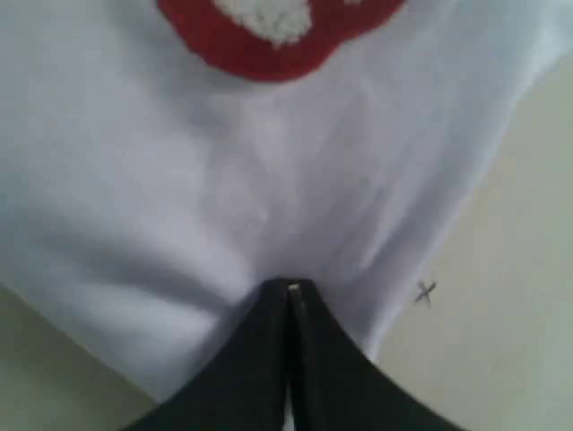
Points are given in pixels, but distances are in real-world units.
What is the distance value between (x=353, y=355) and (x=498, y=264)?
0.094m

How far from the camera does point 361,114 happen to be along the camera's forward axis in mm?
117

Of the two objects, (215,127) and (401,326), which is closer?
(215,127)

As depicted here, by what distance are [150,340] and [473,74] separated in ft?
0.367

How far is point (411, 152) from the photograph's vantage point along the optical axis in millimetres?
123

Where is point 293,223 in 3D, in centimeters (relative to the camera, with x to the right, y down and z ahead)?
(0.2, 0.2, 11.7)

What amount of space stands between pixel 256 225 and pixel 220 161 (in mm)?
19

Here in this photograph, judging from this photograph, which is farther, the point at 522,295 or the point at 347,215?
the point at 522,295

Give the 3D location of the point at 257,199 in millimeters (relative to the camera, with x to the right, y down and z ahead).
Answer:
(-7, -4, 113)

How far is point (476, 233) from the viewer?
0.149 metres

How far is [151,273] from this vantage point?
0.104 meters

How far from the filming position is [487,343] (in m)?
0.156

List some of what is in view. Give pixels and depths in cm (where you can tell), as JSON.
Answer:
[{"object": "small pen cross", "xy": [425, 292], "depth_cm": 14.6}, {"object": "logo", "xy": [268, 35]}]

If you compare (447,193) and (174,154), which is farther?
(447,193)

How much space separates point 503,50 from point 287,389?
0.360ft

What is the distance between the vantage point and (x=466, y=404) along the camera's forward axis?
0.510 ft

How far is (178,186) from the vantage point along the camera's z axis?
10.5 centimetres

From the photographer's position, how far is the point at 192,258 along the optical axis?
10.7cm
